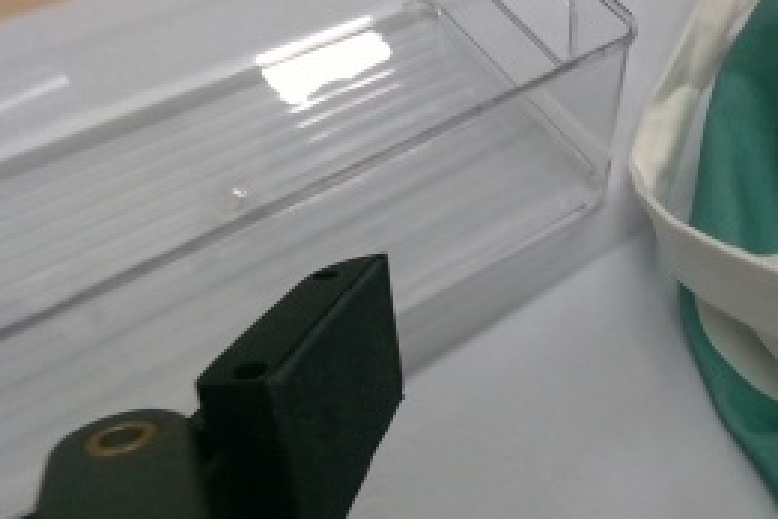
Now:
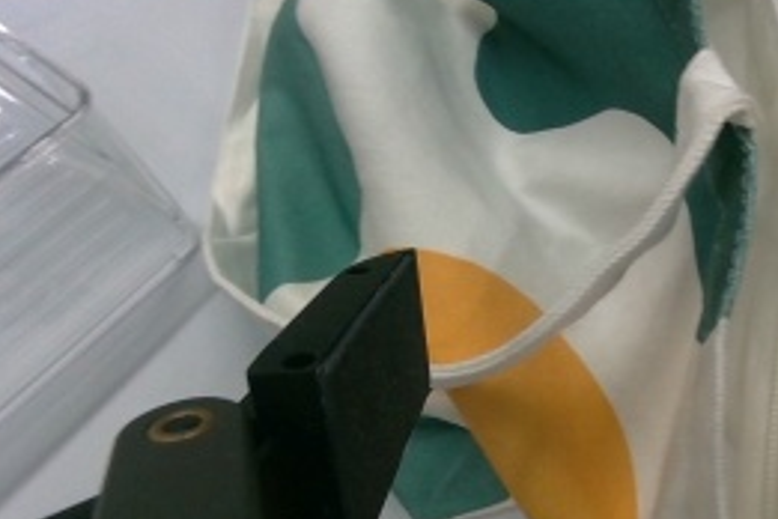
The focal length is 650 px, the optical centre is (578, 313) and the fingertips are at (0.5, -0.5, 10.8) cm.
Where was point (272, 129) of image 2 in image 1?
[727, 109]
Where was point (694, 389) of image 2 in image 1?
out of view
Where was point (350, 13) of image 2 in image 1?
out of view
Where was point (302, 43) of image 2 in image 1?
out of view
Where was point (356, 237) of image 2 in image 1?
out of view
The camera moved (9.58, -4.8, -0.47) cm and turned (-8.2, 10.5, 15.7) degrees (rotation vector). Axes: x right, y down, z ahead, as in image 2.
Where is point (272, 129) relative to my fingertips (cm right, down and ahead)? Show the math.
Match in image 1: (727, 109)
Lens distortion: small
Corrected for the turn = (727, 109) rotated by (8.2, -10.5, -15.7) degrees = (536, -12)
Disparity in x = 536 - 272 = 264 px
Pixels from centre = 536 - 578 = -42 px
Depth = (focal length * move right - pixels from centre * move ahead) / disparity = (650 * 9.58 - (-42) * (-0.47)) / 264 = (6227 - 19.74) / 264 = 6207.26 / 264 = 23.5 cm
Right of the camera = (x - centre x) * depth / focal length = (272 - 578) * 23.5 / 650 = -11.1 cm
Down from the camera = (y - centre y) * depth / focal length = (129 - 313) * 23.5 / 650 = -6.7 cm
Offset = (right, down, depth) - fingertips = (-11.1, -6.7, 23.5) - (0.5, -0.5, 10.8) = (-11.6, -6.2, 12.7) cm
Between the fingers? no
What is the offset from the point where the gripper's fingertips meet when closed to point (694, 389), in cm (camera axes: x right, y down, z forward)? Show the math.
Match in image 1: out of view, so can't triangulate
Depth by eye ≈ 15.5 cm
Right of the camera = (x - centre x) * depth / focal length = (694 - 578) * 15.5 / 650 = 2.8 cm
Down from the camera = (y - centre y) * depth / focal length = (389 - 313) * 15.5 / 650 = 1.8 cm
Offset = (right, down, depth) - fingertips = (2.8, 1.8, 15.5) - (0.5, -0.5, 10.8) = (2.3, 2.3, 4.7) cm
Between the fingers? no
